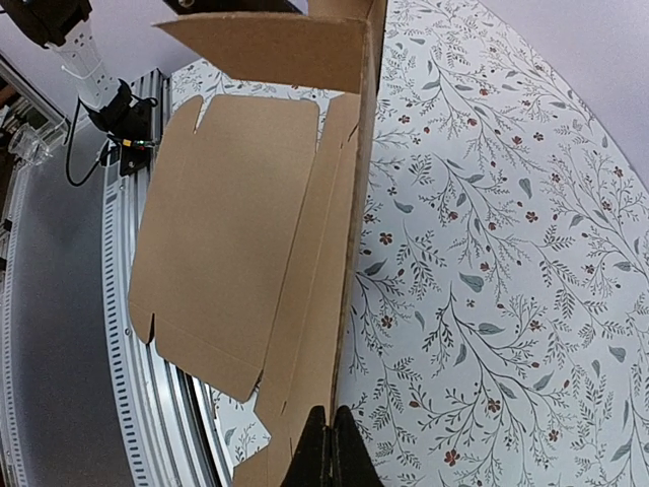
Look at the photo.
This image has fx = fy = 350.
**Question:** Depth estimate for the sheet at (234, 213), please.
[a] 28.5 cm
[b] 40.7 cm
**Answer:** [b]

**Question:** Along the viewing direction, how far away is the point at (498, 150)?
[a] 44.7 cm
[b] 93.2 cm
**Answer:** [a]

**Question:** What is the depth value of the point at (585, 247)?
[a] 37.0 cm
[b] 62.8 cm
**Answer:** [a]

**Question:** Next, the distance between the point at (579, 371) and the sheet at (234, 213).
[a] 46.5 cm
[b] 74.9 cm
[c] 17.9 cm
[d] 28.8 cm
**Answer:** [a]

**Question:** how about the point at (431, 55), is it farther than 100 cm from the camera
[a] No
[b] Yes
**Answer:** [a]

**Question:** Is it the point at (83, 315) or the point at (504, 376) that's closer to the camera?
[a] the point at (83, 315)
[b] the point at (504, 376)
**Answer:** [b]

**Question:** Which object has the greater depth, the point at (181, 419) or the point at (579, 371)?
[a] the point at (181, 419)
[b] the point at (579, 371)
**Answer:** [a]

